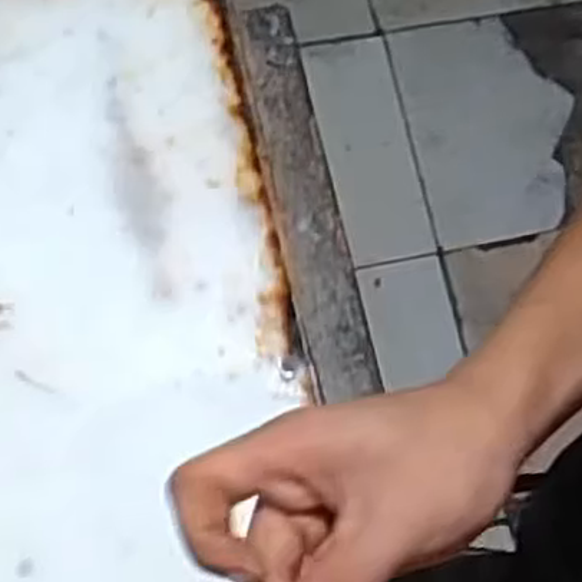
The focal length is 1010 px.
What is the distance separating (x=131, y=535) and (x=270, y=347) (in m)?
0.110

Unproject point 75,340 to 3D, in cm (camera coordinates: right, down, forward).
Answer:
(-10.8, 2.4, 53.5)

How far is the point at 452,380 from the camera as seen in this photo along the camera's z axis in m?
0.357

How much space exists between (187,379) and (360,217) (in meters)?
0.990

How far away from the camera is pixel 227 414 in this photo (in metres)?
0.517

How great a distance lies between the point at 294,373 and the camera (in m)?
0.520

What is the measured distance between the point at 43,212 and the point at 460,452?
11.98 inches

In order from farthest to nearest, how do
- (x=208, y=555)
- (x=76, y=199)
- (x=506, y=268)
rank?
(x=506, y=268), (x=76, y=199), (x=208, y=555)

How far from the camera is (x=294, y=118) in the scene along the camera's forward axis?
1.914 ft

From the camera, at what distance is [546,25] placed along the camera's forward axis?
1587 millimetres

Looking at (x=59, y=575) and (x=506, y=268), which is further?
(x=506, y=268)

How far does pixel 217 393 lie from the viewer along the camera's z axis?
0.521 m

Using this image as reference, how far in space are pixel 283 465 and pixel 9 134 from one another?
312mm

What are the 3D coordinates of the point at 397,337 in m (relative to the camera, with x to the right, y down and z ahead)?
(0.153, 0.066, 1.450)

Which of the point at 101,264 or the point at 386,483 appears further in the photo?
the point at 101,264

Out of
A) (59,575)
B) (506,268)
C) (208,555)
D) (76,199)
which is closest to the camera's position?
(208,555)

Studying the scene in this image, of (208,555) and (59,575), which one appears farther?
(59,575)

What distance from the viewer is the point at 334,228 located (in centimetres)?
56.4

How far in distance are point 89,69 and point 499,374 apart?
0.327 metres

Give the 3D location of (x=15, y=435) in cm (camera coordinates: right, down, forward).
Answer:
(-13.2, 6.9, 52.0)

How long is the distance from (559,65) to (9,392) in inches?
49.31

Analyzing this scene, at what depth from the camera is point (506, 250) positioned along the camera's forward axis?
1463mm

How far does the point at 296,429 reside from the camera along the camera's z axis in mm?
342
